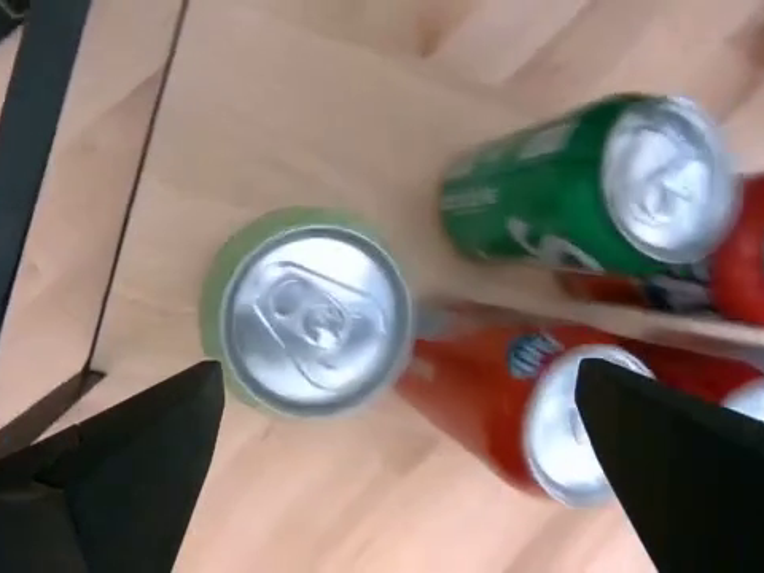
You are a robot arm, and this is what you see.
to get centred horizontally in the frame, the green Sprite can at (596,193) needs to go left.
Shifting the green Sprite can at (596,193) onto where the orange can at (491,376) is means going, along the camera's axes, 2.9cm left, 6.3cm down and 2.0cm forward.
